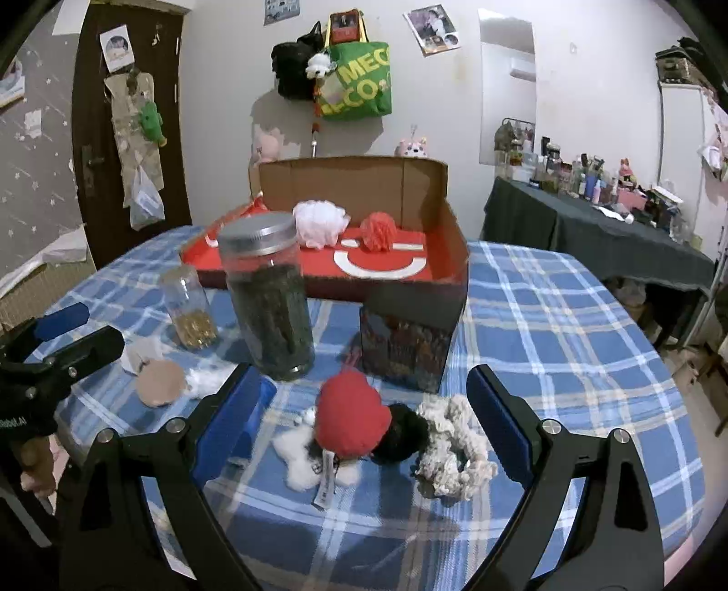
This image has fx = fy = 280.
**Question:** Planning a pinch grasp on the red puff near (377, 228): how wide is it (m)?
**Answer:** ~0.053 m

